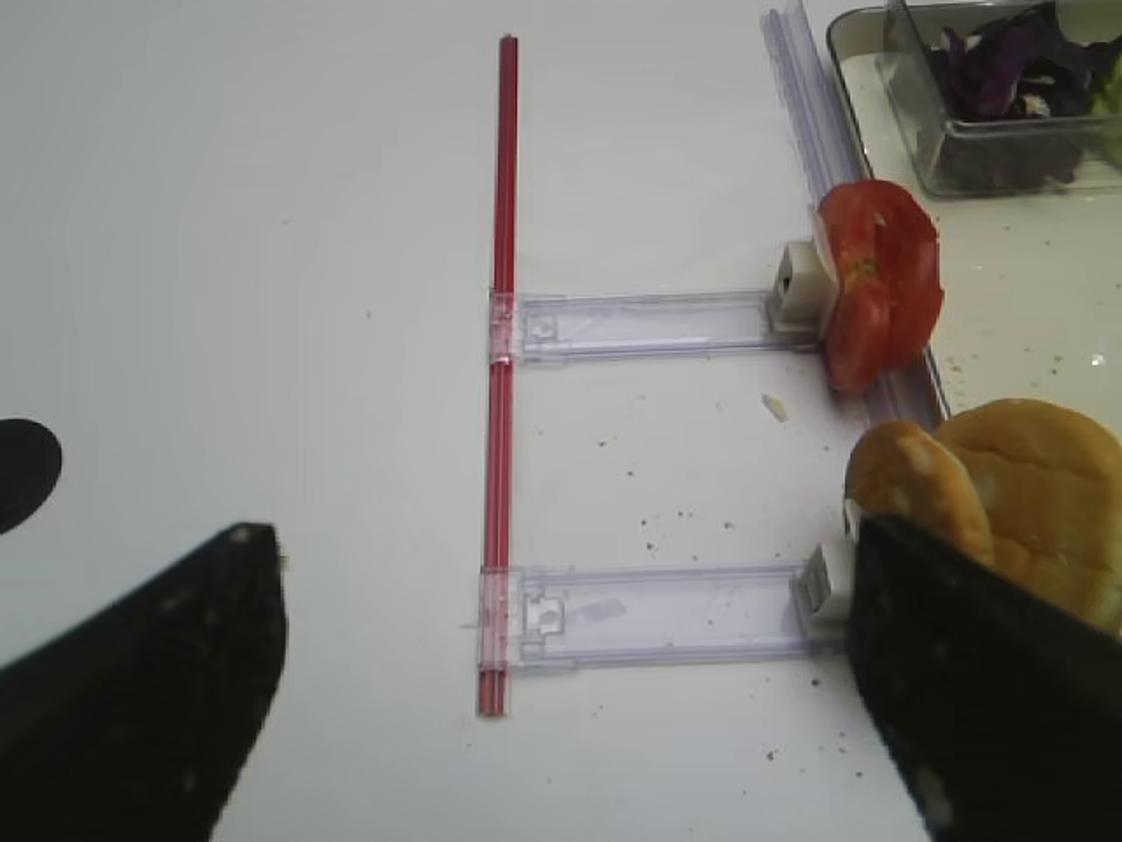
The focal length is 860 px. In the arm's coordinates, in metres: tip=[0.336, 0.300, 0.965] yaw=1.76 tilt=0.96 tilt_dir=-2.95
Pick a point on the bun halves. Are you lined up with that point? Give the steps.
Bun halves: at (1035, 476)
Going straight down, the gripper lands at: (567, 800)
Gap right in the picture ≈ 0.146 m
Gap up in the picture ≈ 0.079 m
Picture right, in the arm's axes = (cos(yaw), sin(yaw)) = (cos(1.76), sin(1.76)) = (-0.188, 0.982)
Picture up, in the arm's axes = (-sin(yaw), cos(yaw)) = (-0.982, -0.188)
Move = gap right · picture right + gap up · picture up = 0.146 · (-0.188, 0.982) + 0.079 · (-0.982, -0.188) = (-0.105, 0.129) m
Goal = tip + move = (0.336, 0.300) + (-0.105, 0.129) = (0.231, 0.429) m
Length of the move = √((-0.105)² + 0.129²) = 0.166 m
Lined up (within 0.02 m)? 0.166 ≥ 0.02, so no
